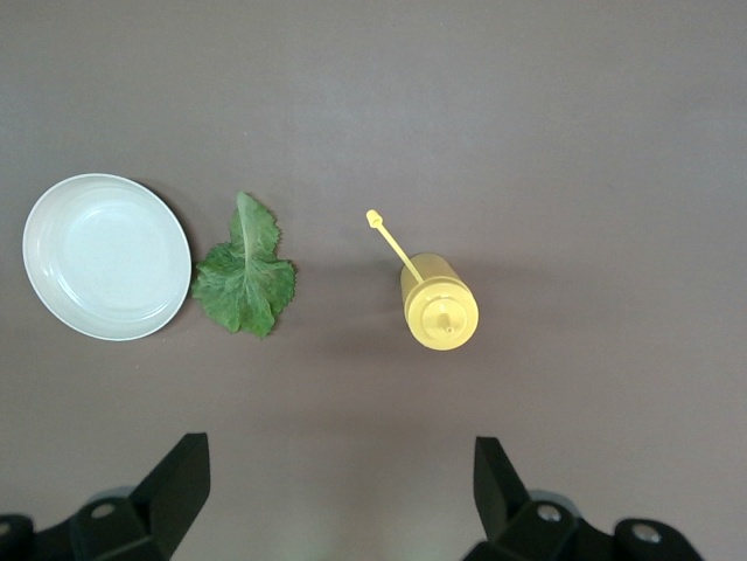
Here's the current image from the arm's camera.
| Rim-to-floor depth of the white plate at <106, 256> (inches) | 0.7 |
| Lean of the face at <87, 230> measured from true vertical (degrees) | 87 |
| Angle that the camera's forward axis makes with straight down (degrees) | 12 |
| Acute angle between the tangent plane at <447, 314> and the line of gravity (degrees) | 83 |
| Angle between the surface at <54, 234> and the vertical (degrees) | 67 |
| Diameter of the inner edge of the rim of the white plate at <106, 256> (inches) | 7.3 |
